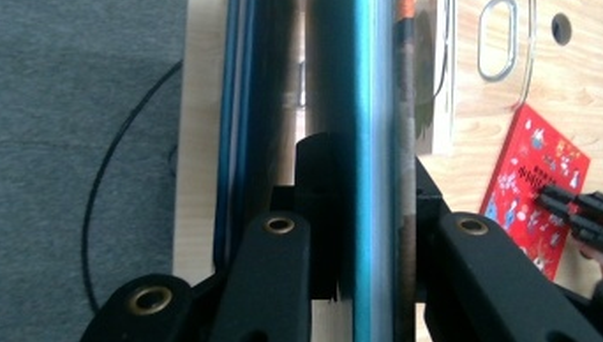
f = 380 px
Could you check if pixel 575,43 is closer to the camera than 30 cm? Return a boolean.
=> false
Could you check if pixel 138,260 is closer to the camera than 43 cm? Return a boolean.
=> false
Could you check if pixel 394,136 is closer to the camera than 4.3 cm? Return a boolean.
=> false
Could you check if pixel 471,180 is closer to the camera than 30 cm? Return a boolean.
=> false
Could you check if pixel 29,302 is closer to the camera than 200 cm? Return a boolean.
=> true
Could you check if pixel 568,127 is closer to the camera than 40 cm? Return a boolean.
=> false
